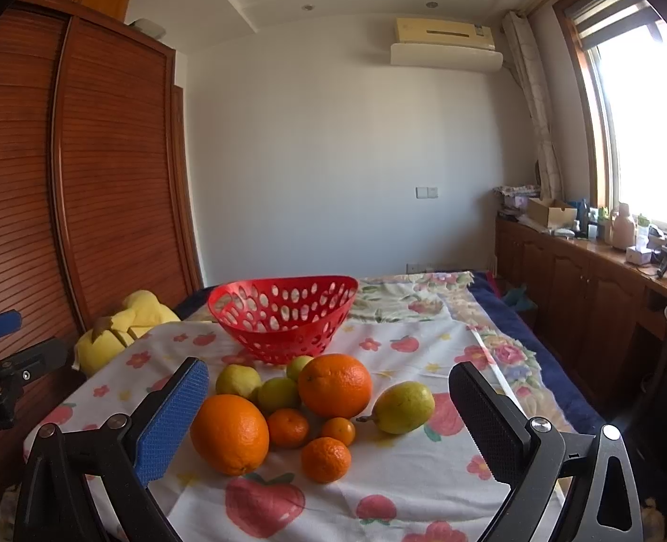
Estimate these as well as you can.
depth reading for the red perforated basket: 56 cm
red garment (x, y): Not in the image
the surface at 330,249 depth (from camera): 233 cm
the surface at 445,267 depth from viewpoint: 227 cm
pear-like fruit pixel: 405,408
